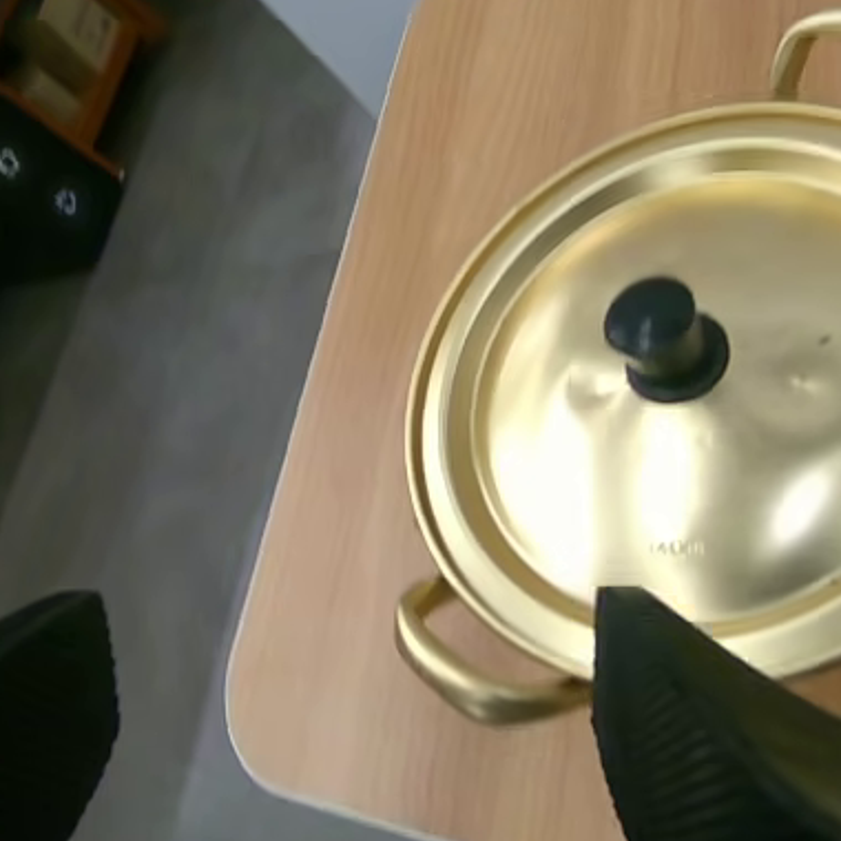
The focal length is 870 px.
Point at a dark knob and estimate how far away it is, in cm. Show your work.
Location: (673, 348)
Edges: (627, 362), (705, 317)
Size in pixels = √((705 − 627)² + (362 − 317)²) = 90 px
Real size ≈ 2.2 cm
Depth = focal length × real size ÷ size in pixels = 870 × 2.2 ÷ 90 = 21.3 cm
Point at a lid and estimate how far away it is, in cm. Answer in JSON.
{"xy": [735, 377], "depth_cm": 22.0}
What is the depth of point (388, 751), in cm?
31.7
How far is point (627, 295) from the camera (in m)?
0.213
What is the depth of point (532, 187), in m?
0.389
